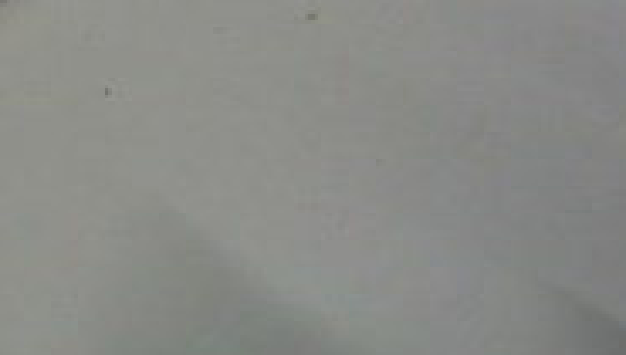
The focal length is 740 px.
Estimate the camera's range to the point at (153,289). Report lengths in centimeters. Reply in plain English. Maybe 12.6 cm.
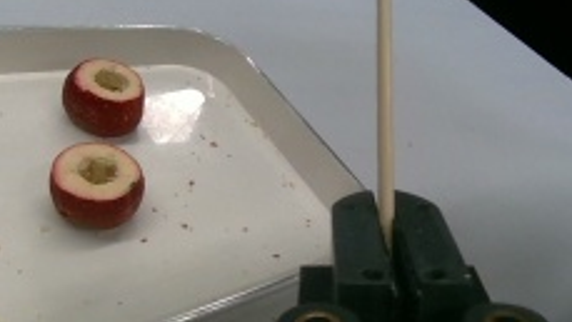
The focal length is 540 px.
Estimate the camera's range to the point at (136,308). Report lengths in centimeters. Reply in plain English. Maybe 16.7 cm.
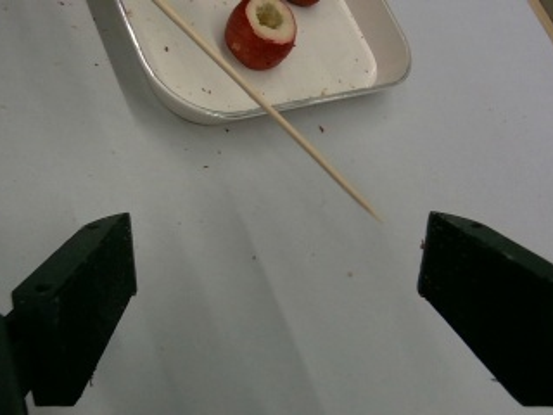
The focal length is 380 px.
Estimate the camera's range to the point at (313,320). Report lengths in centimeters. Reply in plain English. Maybe 15.1 cm.
